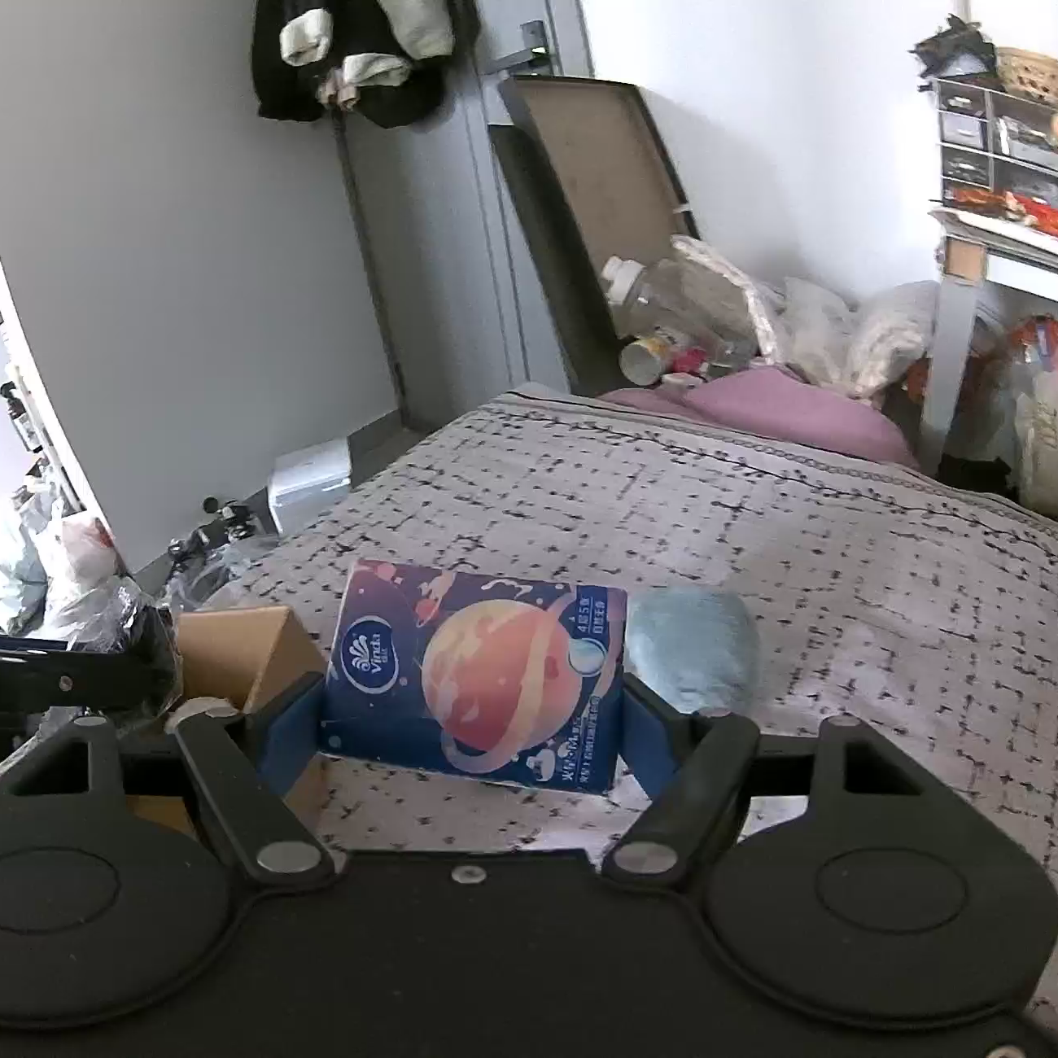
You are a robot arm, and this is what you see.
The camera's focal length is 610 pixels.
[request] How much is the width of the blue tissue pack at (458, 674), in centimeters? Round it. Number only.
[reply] 4
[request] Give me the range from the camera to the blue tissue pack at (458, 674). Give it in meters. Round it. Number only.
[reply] 0.13
